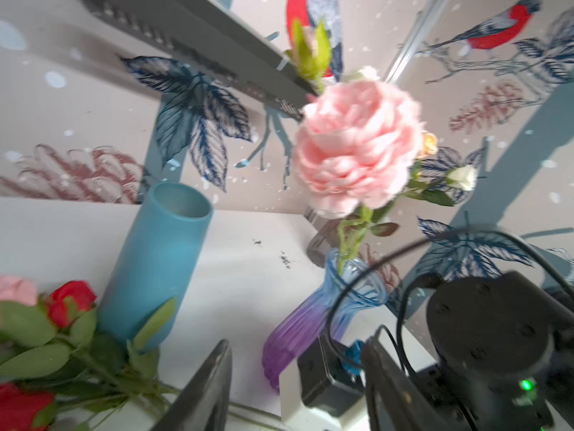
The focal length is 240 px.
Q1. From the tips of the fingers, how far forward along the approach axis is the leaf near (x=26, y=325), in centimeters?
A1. ~11.0 cm

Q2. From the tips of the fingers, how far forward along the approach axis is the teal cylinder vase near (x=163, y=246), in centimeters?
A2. ~15.8 cm

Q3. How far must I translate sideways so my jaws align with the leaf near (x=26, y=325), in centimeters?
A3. 26.8 cm left

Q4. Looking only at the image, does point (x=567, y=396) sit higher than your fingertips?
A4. no

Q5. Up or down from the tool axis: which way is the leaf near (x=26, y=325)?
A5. down

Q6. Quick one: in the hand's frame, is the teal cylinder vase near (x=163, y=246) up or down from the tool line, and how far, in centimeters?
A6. 6.2 cm down

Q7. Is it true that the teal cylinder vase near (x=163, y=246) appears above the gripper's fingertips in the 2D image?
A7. yes

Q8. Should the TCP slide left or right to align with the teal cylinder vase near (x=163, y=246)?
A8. left

